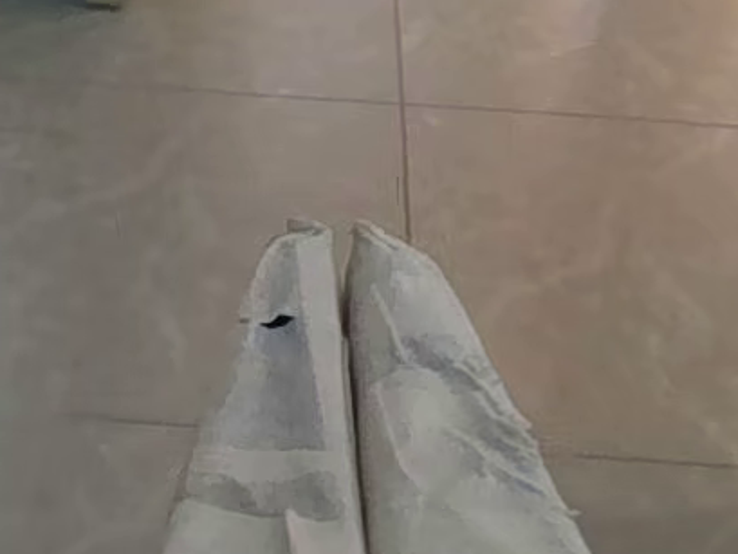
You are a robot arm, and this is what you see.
Question: How far from the camera would you say pixel (x=513, y=20) is (cm)?
Answer: 182.3cm.

Question: Out of pixel (x=701, y=444) and pixel (x=365, y=159), which is closer in?
Answer: Pixel (x=701, y=444).

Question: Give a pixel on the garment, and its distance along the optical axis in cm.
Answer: Not in this picture.

Question: Where in the image can you see the floor?
Answer: (x=693, y=291)

